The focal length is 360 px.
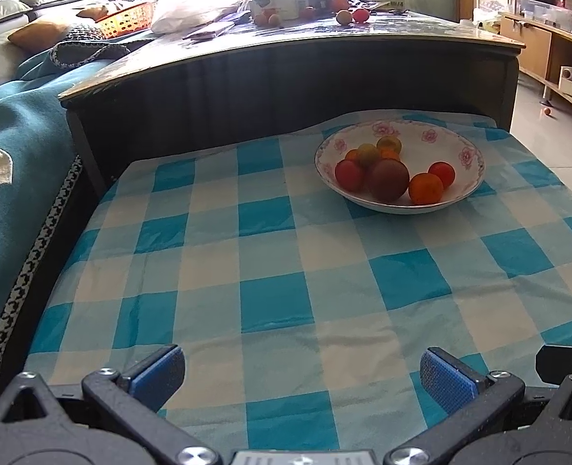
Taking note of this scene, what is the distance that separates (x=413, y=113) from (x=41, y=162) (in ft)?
1.600

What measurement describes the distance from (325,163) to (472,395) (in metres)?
0.323

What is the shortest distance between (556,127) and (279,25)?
1.225 m

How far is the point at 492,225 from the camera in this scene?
314 mm

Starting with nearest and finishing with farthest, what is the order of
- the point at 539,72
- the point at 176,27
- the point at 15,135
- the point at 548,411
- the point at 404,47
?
the point at 548,411 → the point at 15,135 → the point at 404,47 → the point at 176,27 → the point at 539,72

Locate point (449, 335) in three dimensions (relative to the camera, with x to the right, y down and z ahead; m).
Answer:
(0.119, 0.074, 0.238)

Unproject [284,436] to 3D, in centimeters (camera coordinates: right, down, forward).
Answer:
(-0.2, 12.6, 20.0)

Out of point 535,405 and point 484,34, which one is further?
point 484,34

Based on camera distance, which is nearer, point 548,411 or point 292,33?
point 548,411

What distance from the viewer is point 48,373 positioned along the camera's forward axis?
243 mm

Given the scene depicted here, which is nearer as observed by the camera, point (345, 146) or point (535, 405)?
point (535, 405)

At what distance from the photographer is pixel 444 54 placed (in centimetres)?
40.8

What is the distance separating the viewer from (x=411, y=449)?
57 millimetres

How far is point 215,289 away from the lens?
305 mm

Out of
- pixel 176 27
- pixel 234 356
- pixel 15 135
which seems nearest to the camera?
pixel 234 356

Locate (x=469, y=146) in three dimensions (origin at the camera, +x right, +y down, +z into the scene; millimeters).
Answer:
(205, -101, 365)

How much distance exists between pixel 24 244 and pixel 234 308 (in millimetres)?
251

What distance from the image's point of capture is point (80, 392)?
82mm

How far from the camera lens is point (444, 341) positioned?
0.235 meters

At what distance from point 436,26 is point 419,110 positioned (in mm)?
162

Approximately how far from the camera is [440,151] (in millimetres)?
397

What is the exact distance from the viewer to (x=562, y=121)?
1164 millimetres

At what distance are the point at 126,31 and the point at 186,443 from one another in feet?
4.715
